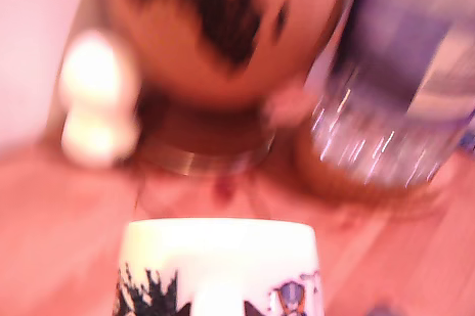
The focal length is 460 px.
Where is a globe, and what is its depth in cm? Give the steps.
Location: (218, 33)
Endpoints: (126, 37), (328, 37)
Size in pixels = 328 - 126 = 202 px
Physical size: about 18.5 cm
Distance = focal length * physical size / size in pixels = 460 * 18.5 / 202 = 42.1 cm
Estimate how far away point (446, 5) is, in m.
0.363
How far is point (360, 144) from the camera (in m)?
0.473
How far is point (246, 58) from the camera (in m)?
0.409
